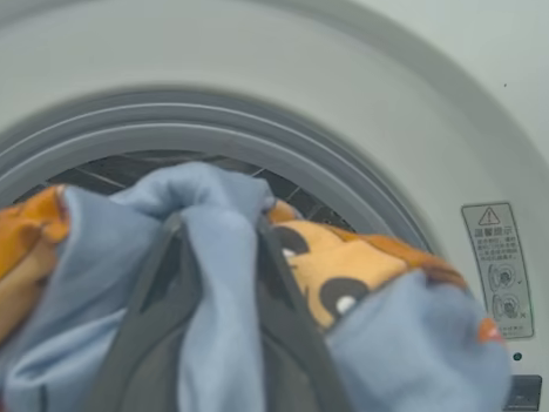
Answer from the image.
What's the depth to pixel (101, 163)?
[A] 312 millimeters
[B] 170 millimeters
[A]
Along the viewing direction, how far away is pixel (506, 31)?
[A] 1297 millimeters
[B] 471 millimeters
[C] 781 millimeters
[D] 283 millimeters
[D]
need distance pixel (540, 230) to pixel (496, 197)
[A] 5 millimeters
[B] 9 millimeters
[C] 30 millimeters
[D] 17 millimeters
[C]
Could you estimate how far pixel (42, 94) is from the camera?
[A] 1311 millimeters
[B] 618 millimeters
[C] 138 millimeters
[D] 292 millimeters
[D]
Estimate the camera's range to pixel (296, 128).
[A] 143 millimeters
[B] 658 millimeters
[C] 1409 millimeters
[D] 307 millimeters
[D]
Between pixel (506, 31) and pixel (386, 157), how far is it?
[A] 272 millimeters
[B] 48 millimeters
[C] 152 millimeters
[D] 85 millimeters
[D]
